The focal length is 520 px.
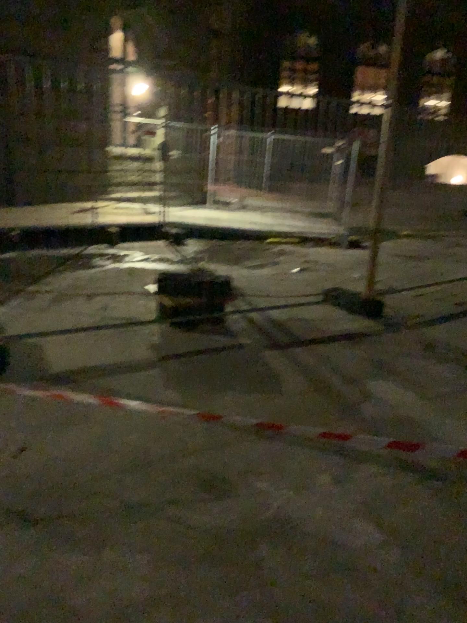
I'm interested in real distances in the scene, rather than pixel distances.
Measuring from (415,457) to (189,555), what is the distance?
4.09 ft

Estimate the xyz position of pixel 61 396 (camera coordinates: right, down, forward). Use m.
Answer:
(-1.00, 0.53, 3.00)

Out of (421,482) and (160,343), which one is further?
(160,343)

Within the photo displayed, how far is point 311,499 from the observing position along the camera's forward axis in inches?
86.6

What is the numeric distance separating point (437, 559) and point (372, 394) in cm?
139

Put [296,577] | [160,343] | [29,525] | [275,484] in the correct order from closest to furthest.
[296,577] < [29,525] < [275,484] < [160,343]

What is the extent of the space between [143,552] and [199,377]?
5.18 ft

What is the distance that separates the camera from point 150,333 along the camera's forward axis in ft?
13.4

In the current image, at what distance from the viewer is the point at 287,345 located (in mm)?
3984

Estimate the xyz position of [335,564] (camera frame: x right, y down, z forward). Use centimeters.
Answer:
(37, 93, 185)

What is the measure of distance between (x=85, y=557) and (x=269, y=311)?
317 cm

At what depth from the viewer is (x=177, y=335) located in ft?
13.4

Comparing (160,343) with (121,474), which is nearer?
(121,474)

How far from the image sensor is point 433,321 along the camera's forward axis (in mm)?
4742

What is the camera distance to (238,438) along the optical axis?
2664mm

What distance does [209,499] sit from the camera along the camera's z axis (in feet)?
7.11

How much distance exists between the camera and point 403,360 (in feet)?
12.6

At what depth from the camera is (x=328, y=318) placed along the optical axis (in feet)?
15.3

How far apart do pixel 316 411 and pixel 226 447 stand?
664 mm

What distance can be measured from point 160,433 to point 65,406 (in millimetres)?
609

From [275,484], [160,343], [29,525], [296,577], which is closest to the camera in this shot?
[296,577]

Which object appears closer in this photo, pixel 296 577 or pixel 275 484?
pixel 296 577

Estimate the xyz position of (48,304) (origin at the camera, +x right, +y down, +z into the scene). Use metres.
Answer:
(-1.67, 0.00, 4.69)
